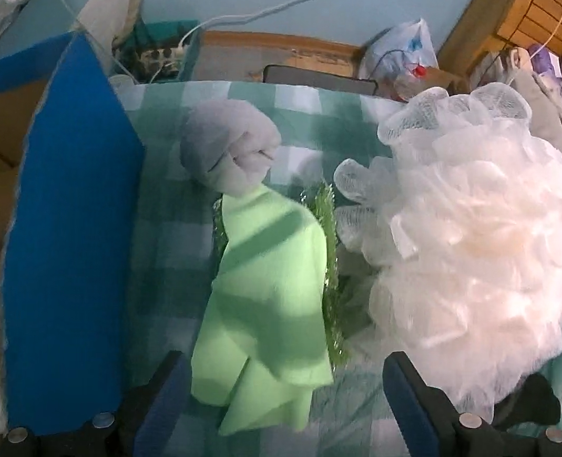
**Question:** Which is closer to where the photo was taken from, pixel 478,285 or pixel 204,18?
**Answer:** pixel 478,285

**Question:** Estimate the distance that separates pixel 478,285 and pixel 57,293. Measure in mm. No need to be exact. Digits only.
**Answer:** 161

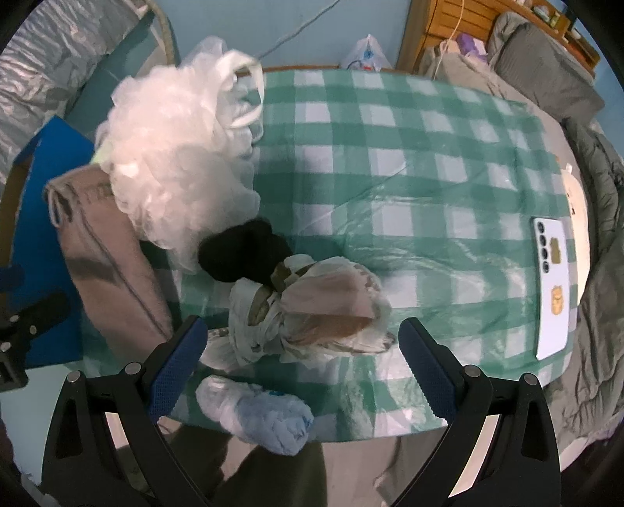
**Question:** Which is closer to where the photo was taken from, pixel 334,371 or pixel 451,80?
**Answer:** pixel 334,371

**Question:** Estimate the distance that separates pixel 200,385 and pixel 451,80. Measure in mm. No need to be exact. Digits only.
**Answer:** 937

